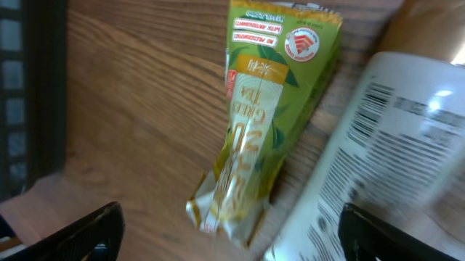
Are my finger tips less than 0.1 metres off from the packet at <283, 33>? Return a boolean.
True

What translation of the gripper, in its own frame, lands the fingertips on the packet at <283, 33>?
Right by 0.023 metres, up by 0.067 metres and forward by 0.039 metres

